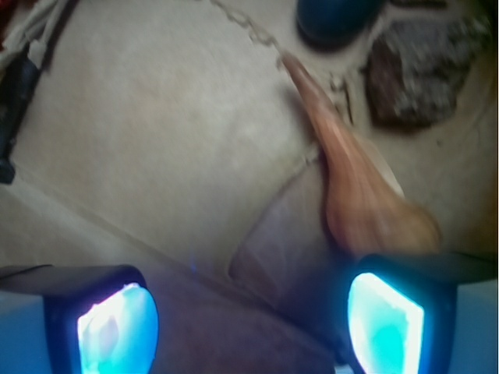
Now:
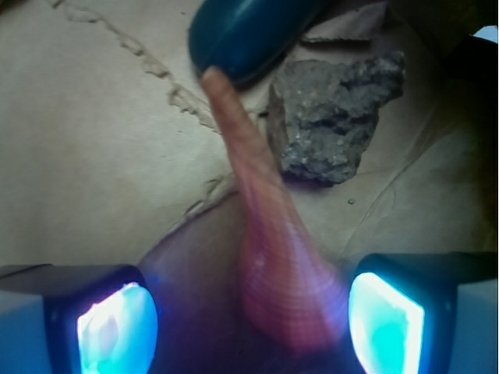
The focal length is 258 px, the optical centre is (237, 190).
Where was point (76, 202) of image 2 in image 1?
[204, 162]
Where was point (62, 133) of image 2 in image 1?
[185, 104]
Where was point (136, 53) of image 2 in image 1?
[242, 24]
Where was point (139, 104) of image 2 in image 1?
[251, 71]
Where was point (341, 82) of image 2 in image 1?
[448, 38]
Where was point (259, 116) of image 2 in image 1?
[360, 72]
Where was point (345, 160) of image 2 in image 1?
[448, 103]
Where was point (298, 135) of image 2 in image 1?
[412, 83]
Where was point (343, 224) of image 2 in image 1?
[435, 163]
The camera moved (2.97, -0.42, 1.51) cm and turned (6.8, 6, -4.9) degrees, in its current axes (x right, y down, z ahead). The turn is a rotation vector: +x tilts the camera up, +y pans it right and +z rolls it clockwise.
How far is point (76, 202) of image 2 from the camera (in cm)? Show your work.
Same point in image 1: (204, 162)
Lens distortion: small
Corrected for the turn = (204, 162) rotated by (-6.8, -6, 4.9) degrees = (178, 189)
Shift in x = 178 - 76 = 102 px
Pixels from centre = 178 - 237 = -59 px
Depth = (focal length * move right - pixels from centre * move ahead) / shift = (258 * 2.97 - (-59) * 1.51) / 102 = (766.26 - (-89.09)) / 102 = 855.35 / 102 = 8.4 cm
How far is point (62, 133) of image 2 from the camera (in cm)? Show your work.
Same point in image 1: (185, 104)
Lens distortion: too large to triangulate
Depth by eye ≈ 8.0 cm
